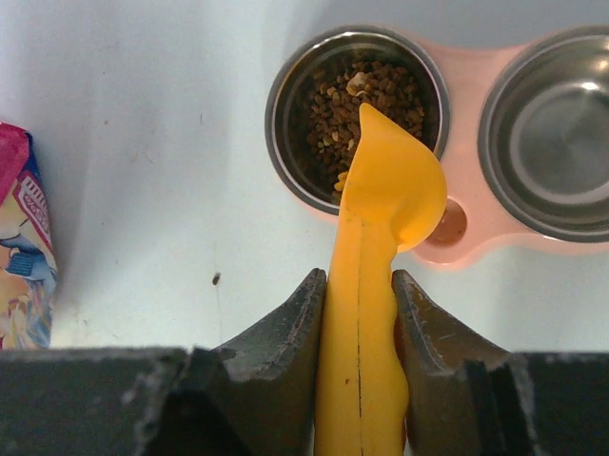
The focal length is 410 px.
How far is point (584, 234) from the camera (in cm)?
25.8
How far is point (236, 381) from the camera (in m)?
0.04
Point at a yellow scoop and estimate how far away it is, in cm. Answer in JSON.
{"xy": [395, 194], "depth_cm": 16.8}
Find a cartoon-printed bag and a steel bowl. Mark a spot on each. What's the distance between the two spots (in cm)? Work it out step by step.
Cartoon-printed bag: at (6, 275), depth ≈ 30.7 cm
Steel bowl: at (597, 130), depth ≈ 28.7 cm
Offset in the image plane ≈ 44.8 cm
Depth offset = 30.7 - 28.7 = 2.0 cm
Total distance = √(offset in the image plane² + depth offset²) = √(44.8² + 2.0²) = 44.8 cm
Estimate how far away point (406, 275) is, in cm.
13.4
